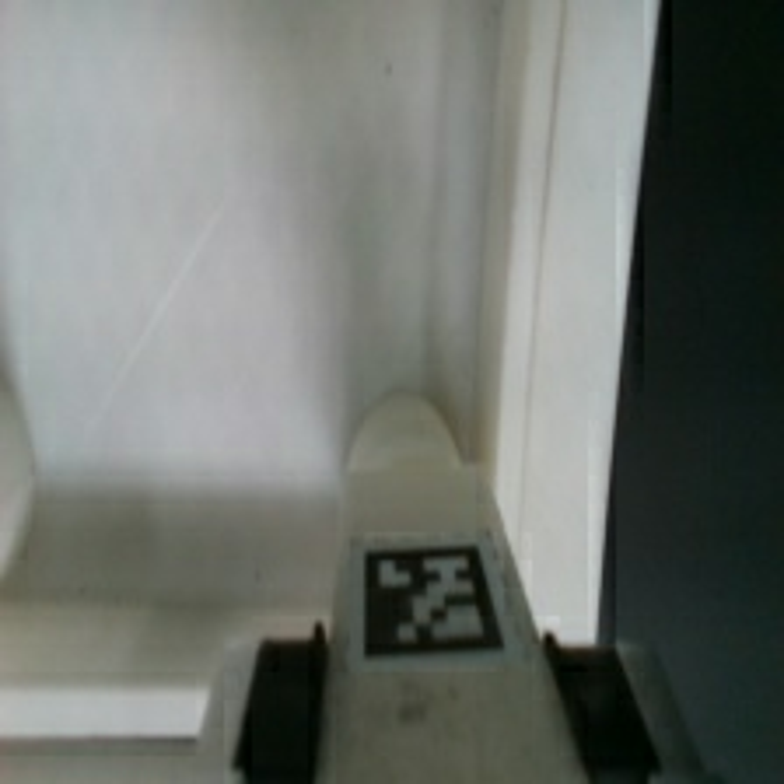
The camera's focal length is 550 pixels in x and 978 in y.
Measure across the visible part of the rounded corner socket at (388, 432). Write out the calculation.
True size ≈ 2.6 cm
Opposite edges: (354, 434), (448, 431)
Size in the image = √((448 − 354)² + (434 − 431)²) = 94 px
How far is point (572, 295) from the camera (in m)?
0.134
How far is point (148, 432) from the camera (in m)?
0.148
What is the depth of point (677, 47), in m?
0.147
